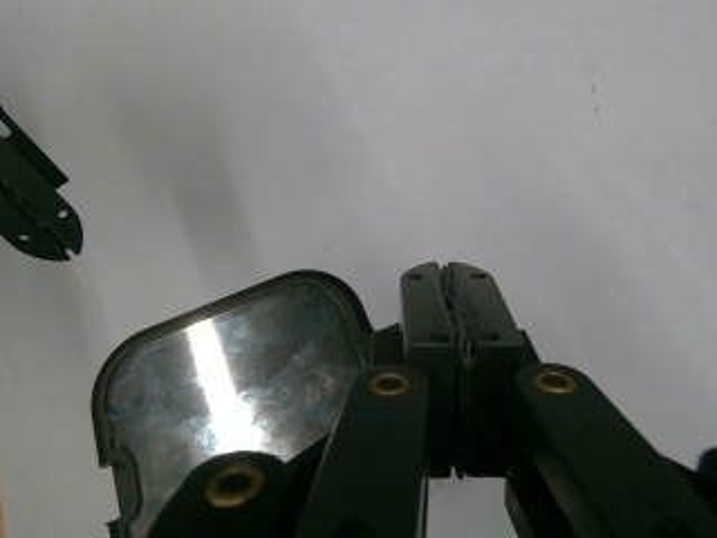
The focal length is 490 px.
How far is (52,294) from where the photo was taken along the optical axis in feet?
0.795

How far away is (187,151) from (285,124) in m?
0.053

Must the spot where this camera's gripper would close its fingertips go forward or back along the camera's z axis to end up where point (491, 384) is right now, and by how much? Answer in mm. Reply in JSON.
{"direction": "back", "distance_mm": 36}

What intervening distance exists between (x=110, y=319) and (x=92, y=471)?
65 mm

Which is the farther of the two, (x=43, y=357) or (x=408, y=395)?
(x=43, y=357)

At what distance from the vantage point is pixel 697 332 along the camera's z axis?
0.194 meters

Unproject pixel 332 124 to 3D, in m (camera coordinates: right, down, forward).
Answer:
(-0.013, -0.076, 0.257)

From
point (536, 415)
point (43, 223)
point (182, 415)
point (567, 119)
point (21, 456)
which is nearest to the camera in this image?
point (536, 415)

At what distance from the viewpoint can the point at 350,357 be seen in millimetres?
124

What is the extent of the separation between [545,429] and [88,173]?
0.889 ft

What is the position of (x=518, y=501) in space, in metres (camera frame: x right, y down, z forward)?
(0.024, 0.034, 0.070)

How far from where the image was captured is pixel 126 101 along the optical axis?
27.9cm

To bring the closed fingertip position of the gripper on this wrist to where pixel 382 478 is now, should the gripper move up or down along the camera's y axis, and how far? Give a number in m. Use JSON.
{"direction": "down", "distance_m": 0.017}

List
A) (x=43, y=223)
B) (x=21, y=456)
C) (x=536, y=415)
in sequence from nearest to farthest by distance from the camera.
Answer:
(x=536, y=415)
(x=43, y=223)
(x=21, y=456)

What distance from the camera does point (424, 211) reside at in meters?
0.232

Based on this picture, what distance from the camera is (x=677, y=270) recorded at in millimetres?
205

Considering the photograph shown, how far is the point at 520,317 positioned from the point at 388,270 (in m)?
0.063

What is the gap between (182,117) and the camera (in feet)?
0.888

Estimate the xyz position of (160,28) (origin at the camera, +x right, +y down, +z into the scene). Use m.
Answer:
(-0.116, -0.142, 0.297)

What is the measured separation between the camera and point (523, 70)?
0.835 feet

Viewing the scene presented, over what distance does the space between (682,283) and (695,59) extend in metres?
0.131

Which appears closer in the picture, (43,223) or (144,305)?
(43,223)

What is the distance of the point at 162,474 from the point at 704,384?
0.200 metres

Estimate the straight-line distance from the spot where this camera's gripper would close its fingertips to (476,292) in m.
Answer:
0.019

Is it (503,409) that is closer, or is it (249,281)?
(503,409)

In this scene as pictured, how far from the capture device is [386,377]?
7.3 centimetres

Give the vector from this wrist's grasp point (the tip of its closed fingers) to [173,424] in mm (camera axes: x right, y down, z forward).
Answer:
(-64, 32, 12)
